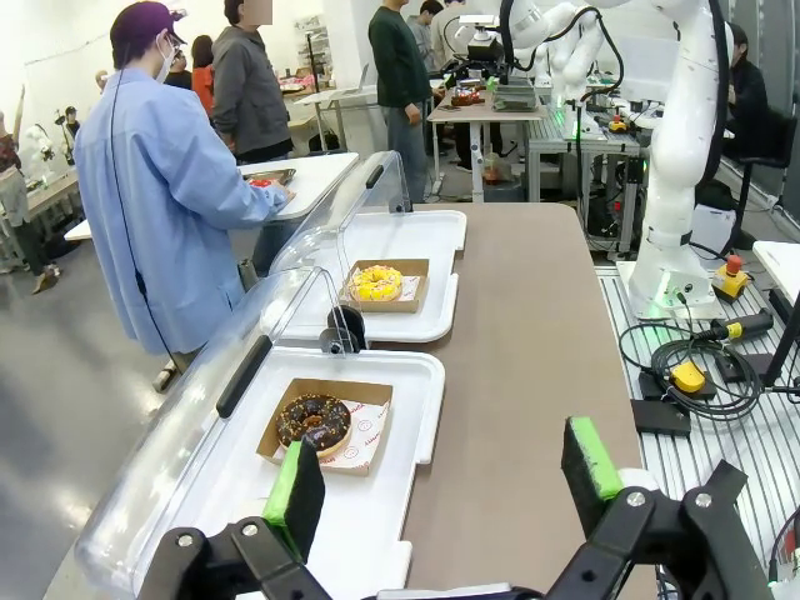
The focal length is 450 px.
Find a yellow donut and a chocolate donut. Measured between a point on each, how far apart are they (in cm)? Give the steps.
Yellow donut: pixel (379, 284), depth ≈ 76.7 cm
Chocolate donut: pixel (318, 418), depth ≈ 54.2 cm
Offset in the image plane ≈ 18.7 cm
Depth offset = 76.7 - 54.2 = 22.5 cm
Straight-line distance = sqrt(offset in the image plane^2 + depth offset^2) = sqrt(18.7^2 + 22.5^2) = 29.3 cm
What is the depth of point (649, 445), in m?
0.626
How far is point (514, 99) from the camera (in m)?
2.148
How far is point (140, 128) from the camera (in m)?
0.738
